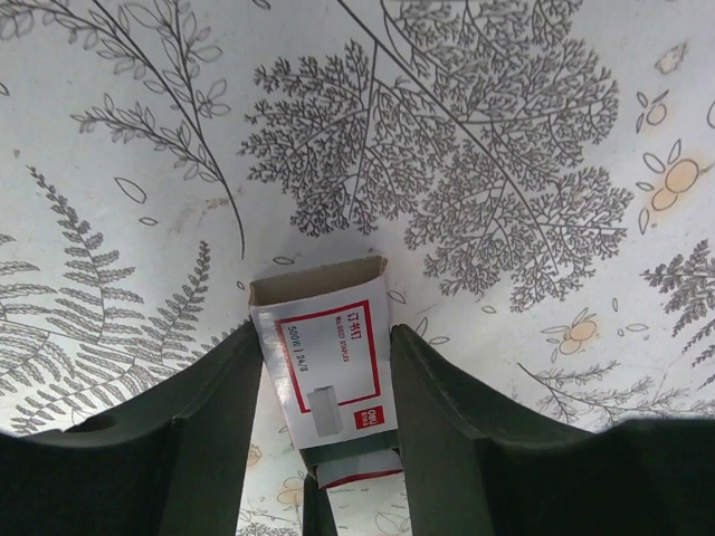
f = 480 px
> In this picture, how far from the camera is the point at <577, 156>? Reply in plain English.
Estimated at 0.134 meters.
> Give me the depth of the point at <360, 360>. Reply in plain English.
It's about 0.150 meters away.
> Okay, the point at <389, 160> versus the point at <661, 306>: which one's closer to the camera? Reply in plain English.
The point at <389, 160>, I think.
